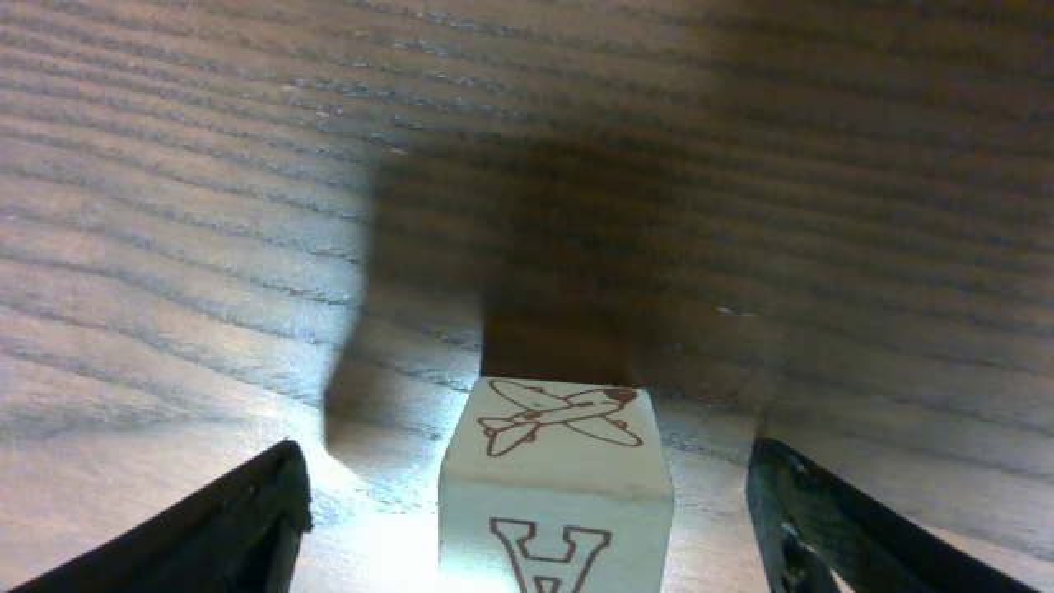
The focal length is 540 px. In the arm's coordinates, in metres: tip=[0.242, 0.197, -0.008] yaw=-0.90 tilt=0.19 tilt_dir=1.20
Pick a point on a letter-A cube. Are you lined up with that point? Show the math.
Letter-A cube: at (554, 475)
Spot straight below the gripper: (520, 490)
Gap right in the picture: about 0.006 m
Gap up in the picture: about 0.018 m
Picture right, in the arm's axes = (cos(yaw), sin(yaw)) = (cos(-0.90), sin(-0.90)) = (0.622, -0.783)
Picture up, in the arm's axes = (-sin(yaw), cos(yaw)) = (0.783, 0.622)
Move = gap right * picture right + gap up * picture up = 0.006 * (0.622, -0.783) + 0.018 * (0.783, 0.622) = (0.018, 0.006) m
New position = tip + move = (0.242, 0.197) + (0.018, 0.006) = (0.260, 0.203) m
Length of the move = sqrt(0.018^2 + 0.006^2) = 0.019 m
Lined up (within 0.02 m)? 0.019 < 0.02, so yes
